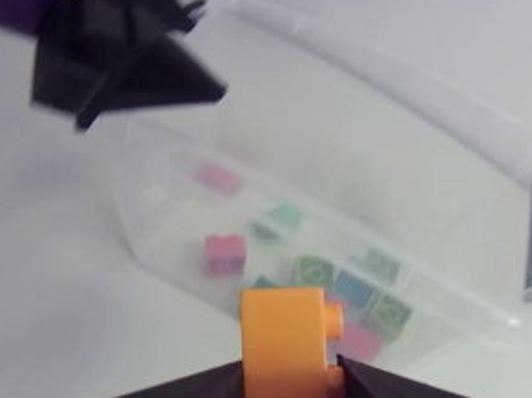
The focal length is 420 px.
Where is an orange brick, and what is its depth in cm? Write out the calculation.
Location: (285, 354)
Edge pixels: (242, 356), (328, 356)
Apparent size = 328 − 242 = 86 px
Real size ≈ 1.9 cm
Depth = focal length × real size ÷ apparent size = 420 × 1.9 ÷ 86 = 9.3 cm
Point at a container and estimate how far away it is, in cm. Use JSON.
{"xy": [337, 151], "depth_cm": 35.1}
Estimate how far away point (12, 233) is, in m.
0.32
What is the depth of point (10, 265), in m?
0.31
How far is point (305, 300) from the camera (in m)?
0.09
